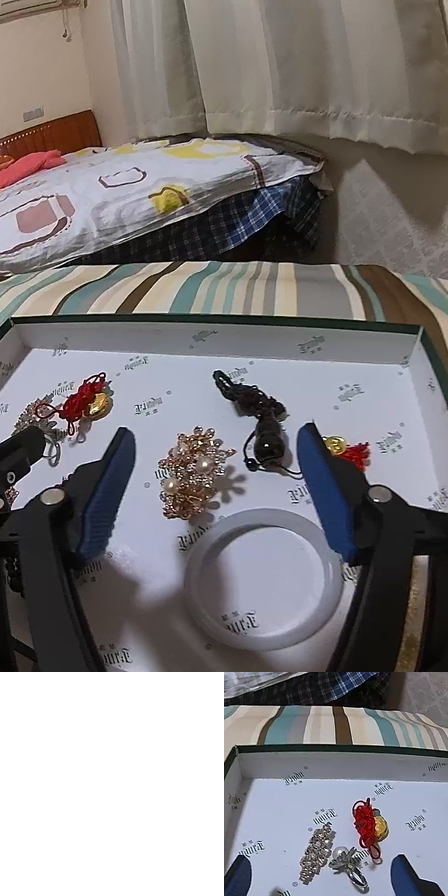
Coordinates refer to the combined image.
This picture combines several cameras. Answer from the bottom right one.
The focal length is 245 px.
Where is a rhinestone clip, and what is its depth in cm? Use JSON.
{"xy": [318, 855], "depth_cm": 16.1}
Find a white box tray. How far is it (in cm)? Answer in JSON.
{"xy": [401, 772], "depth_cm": 20.9}
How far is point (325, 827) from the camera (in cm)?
17.7
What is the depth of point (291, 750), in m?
0.195
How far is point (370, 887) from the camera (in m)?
0.146
